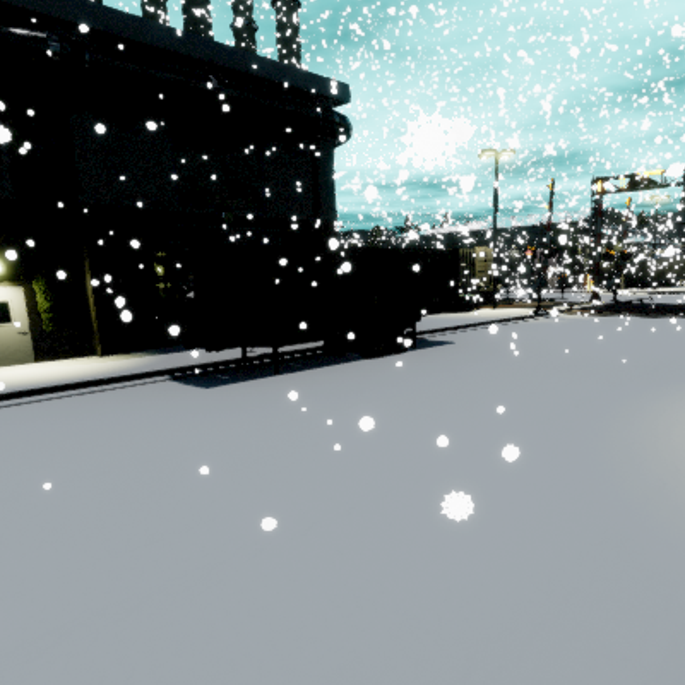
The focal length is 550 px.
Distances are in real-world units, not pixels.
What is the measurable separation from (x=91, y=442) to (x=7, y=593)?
5031 millimetres

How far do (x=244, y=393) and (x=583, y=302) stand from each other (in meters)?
32.8

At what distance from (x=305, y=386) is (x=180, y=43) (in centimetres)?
1331

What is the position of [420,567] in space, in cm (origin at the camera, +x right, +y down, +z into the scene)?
(75, 215, 499)

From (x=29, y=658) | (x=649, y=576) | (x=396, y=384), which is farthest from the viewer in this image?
(x=396, y=384)

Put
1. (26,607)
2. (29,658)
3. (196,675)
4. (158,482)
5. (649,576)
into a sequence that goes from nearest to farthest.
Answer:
(196,675) → (29,658) → (649,576) → (26,607) → (158,482)

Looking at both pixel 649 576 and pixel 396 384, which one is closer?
pixel 649 576

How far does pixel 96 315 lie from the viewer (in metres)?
19.2

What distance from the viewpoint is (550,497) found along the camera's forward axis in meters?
6.37

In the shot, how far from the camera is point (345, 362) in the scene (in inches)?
700

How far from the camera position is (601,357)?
656 inches

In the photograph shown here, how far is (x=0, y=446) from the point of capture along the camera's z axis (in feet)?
33.0

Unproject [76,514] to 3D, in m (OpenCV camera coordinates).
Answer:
(-3.17, 2.10, 6.82)

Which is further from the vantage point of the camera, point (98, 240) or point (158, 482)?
point (98, 240)

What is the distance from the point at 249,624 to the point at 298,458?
13.6ft

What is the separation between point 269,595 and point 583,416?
291 inches

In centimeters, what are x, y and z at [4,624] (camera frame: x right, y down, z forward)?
(-275, 233, 462)

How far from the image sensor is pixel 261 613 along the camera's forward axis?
4472 millimetres

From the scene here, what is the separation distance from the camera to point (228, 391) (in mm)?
13925

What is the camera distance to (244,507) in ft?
21.9

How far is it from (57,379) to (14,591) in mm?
11056

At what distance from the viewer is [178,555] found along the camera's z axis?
5.57 meters

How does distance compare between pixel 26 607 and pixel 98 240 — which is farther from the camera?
pixel 98 240
